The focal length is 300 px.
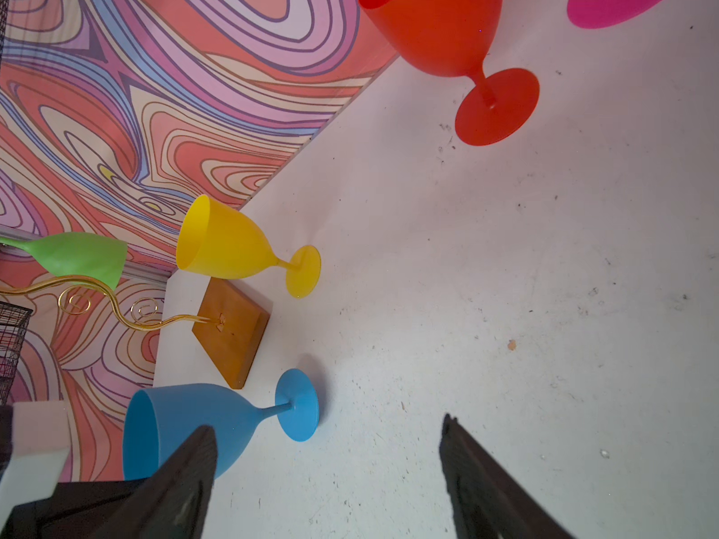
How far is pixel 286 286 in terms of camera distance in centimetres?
45.6

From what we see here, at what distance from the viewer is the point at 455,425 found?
93 millimetres

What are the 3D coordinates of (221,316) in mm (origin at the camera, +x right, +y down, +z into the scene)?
(-252, 80, 517)

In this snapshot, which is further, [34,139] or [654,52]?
[34,139]

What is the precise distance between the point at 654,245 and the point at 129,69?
24.53 inches

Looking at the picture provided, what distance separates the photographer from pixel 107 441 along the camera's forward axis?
62.9cm

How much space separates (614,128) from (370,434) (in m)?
0.317

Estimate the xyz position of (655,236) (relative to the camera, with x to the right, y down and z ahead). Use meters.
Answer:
(0.191, -0.020, 0.223)

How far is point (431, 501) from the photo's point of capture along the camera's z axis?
0.259m

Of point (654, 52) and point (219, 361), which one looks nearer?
point (654, 52)

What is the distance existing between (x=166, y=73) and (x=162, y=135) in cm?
11.1

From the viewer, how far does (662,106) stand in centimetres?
24.0

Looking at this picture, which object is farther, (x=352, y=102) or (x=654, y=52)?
(x=352, y=102)

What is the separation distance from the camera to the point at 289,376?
365 millimetres

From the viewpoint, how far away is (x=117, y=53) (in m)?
0.388

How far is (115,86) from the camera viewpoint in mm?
421

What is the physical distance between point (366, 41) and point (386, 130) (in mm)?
143
